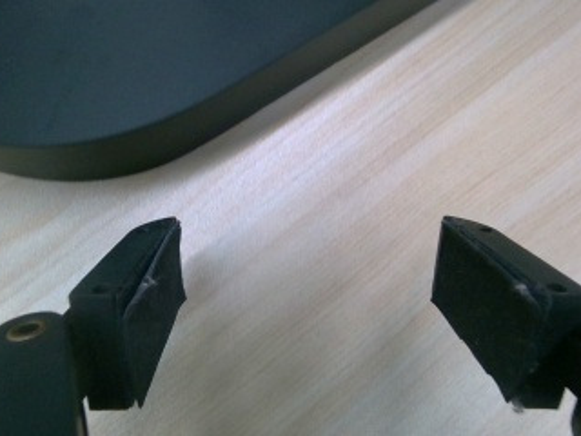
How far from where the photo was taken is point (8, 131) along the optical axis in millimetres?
123

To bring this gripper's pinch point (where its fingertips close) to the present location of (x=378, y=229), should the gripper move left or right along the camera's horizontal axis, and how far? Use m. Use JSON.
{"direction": "right", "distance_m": 0.026}

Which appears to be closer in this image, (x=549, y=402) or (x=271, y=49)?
(x=549, y=402)

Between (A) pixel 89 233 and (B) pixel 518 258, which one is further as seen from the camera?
(A) pixel 89 233

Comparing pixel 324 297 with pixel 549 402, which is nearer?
pixel 549 402

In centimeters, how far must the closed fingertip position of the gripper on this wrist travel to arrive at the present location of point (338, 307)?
2.8

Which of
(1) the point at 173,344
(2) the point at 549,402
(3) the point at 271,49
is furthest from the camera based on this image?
(3) the point at 271,49

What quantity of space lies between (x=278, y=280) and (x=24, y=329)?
0.250 feet

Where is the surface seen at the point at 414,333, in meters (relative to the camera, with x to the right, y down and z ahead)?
(0.040, 0.037, 0.130)

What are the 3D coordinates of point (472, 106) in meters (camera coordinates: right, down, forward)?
(0.068, -0.042, 0.150)

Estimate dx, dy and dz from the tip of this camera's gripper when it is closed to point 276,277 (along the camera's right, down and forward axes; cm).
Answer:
(-0.8, 1.1, 1.3)

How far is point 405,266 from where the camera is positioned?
0.134 metres

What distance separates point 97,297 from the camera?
0.063m

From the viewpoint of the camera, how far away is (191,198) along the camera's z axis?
128mm

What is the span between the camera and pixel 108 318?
0.064 meters

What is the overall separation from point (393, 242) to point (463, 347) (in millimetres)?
41

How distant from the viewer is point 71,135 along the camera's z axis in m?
0.126

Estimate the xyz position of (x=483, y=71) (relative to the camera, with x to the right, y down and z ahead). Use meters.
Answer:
(0.074, -0.056, 0.154)

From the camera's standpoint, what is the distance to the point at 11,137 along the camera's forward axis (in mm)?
123

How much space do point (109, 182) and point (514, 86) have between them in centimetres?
15.3

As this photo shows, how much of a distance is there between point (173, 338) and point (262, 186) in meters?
0.056

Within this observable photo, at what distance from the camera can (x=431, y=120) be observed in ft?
0.480

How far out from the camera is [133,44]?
135 millimetres

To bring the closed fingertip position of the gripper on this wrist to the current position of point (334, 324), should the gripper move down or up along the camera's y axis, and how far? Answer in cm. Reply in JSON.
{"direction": "down", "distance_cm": 2.6}

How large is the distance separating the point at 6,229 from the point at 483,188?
0.160 m

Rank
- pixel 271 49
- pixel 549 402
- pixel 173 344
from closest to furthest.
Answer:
1. pixel 549 402
2. pixel 173 344
3. pixel 271 49
